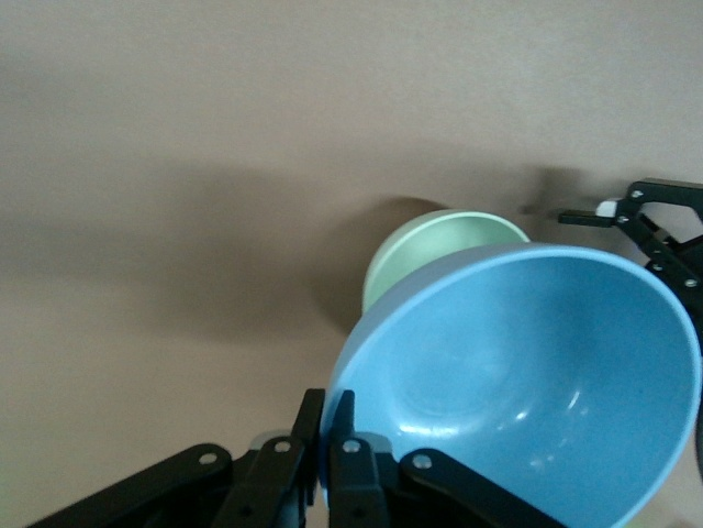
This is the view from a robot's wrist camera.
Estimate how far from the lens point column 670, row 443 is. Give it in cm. About 15.1 cm
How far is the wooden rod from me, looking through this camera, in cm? I don't see any wooden rod in this image.
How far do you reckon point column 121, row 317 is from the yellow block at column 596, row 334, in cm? This image doesn't seem to have a yellow block in it.
